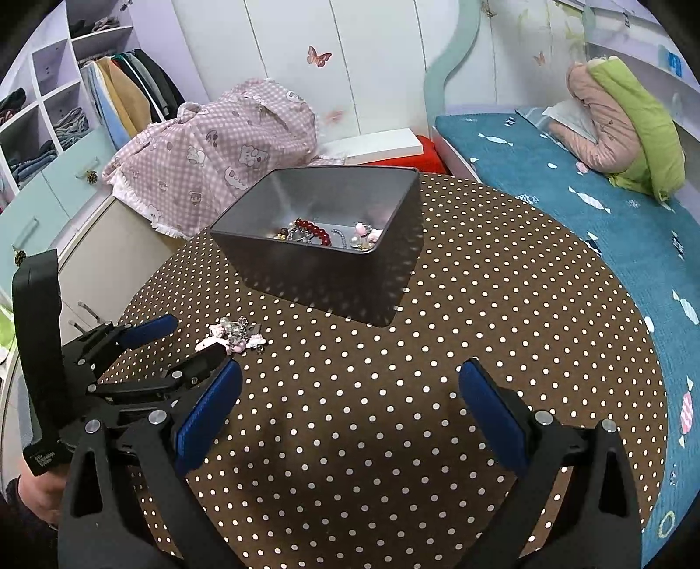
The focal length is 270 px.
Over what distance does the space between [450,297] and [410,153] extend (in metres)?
1.106

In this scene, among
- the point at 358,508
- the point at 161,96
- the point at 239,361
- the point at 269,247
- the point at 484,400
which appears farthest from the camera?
the point at 161,96

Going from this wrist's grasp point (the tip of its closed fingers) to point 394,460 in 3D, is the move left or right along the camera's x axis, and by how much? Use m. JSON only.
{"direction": "right", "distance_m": 0.023}

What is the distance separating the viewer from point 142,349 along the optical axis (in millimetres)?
218

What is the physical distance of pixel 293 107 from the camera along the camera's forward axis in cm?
93.6

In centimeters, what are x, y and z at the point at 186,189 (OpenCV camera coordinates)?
(-52.1, -30.3, 70.7)

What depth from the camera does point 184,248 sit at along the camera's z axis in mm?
323

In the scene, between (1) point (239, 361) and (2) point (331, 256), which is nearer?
(2) point (331, 256)

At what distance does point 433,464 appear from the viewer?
0.381ft

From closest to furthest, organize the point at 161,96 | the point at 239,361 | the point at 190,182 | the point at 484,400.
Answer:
the point at 484,400 → the point at 239,361 → the point at 190,182 → the point at 161,96

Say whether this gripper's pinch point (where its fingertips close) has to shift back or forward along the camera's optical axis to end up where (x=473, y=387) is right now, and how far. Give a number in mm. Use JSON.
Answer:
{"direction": "back", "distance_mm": 36}

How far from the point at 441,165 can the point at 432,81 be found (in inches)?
19.18

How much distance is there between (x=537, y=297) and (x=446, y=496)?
0.146 metres

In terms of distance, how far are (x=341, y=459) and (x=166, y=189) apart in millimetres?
926

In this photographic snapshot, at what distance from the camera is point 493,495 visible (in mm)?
94

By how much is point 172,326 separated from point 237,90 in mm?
1212

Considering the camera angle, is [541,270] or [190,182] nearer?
[541,270]

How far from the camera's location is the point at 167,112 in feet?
2.872

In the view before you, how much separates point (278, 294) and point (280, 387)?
0.262 ft

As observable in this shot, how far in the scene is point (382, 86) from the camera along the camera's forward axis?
1.096 metres

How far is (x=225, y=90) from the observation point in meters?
1.029

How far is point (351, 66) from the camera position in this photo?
101.1 centimetres

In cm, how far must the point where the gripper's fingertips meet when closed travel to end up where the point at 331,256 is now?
5.5

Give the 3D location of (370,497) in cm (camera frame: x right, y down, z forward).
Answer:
(1.1, 11.4, 11.1)

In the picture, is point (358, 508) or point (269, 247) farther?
point (269, 247)

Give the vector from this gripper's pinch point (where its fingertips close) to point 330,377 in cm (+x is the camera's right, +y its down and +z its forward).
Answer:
(-1.3, 2.2, 3.6)

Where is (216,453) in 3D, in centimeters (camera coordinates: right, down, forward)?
(-9.0, 11.4, 14.1)
